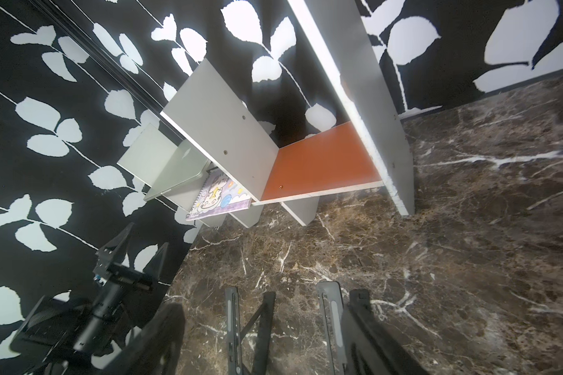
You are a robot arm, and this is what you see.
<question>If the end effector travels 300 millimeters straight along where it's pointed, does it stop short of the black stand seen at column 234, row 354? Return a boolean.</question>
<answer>false</answer>
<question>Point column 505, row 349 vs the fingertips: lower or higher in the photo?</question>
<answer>lower</answer>
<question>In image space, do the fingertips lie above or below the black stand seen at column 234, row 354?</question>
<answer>above</answer>
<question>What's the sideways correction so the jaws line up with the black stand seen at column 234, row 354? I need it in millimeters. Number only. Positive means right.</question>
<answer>-43</answer>
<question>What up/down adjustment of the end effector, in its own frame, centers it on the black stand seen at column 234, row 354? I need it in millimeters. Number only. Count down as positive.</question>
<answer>286</answer>
